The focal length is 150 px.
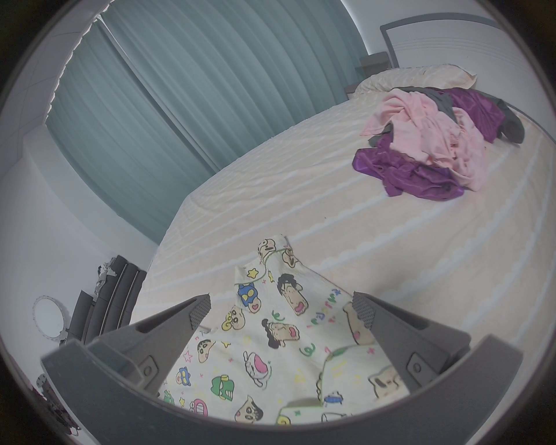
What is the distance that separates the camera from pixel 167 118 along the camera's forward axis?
944 mm

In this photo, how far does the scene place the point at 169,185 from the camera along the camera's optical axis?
4.571 ft

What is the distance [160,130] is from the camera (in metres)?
1.005

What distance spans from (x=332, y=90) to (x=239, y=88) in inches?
30.42

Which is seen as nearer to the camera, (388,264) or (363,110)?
(388,264)

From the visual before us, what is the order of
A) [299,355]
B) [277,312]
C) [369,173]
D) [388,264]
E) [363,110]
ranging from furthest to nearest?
[363,110] > [369,173] > [277,312] > [388,264] > [299,355]

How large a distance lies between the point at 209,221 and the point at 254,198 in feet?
0.716

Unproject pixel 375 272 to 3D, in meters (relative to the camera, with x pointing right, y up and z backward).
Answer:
(0.129, -0.065, -0.171)

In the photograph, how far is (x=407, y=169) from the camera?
0.209m

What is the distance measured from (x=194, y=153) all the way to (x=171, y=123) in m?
0.342

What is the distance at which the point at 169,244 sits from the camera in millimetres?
665

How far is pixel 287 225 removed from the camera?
0.315 m

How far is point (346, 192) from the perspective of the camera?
0.288 m

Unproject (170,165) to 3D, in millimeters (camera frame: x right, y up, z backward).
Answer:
(-1077, 577, -1247)

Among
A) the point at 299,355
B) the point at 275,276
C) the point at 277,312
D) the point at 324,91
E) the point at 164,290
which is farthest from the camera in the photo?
the point at 324,91

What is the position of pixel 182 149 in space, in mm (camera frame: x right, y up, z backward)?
(-897, 682, -1169)

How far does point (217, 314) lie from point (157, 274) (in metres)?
0.494

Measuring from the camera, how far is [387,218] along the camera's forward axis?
0.682 ft

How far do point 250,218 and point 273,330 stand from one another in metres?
0.283

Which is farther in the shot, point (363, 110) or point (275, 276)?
point (363, 110)

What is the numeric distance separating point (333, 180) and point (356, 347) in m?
0.315

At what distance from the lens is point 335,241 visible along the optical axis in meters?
0.233

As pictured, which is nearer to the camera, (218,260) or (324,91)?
(218,260)
